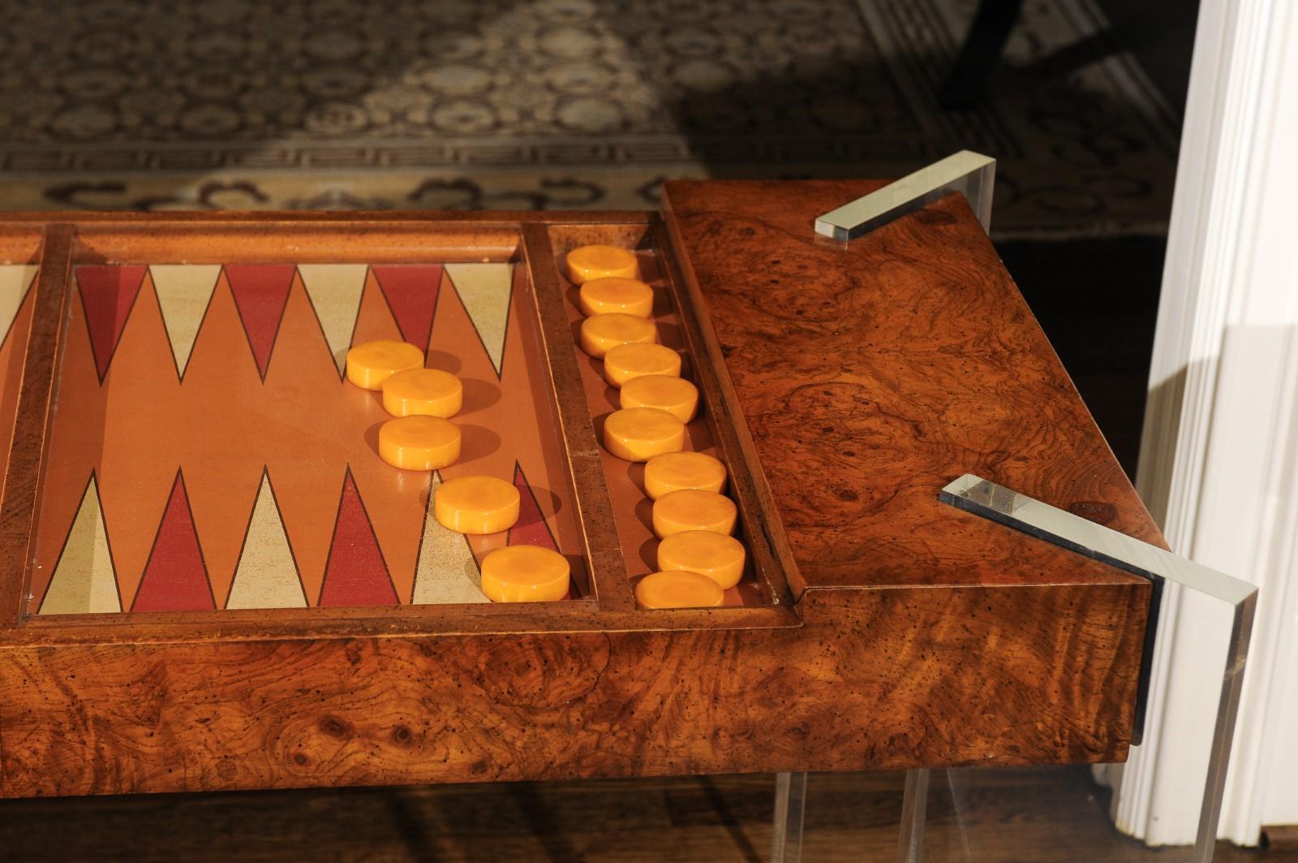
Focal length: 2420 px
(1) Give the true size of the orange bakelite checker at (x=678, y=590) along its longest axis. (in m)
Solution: 0.040
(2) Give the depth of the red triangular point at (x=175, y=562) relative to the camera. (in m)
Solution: 1.132
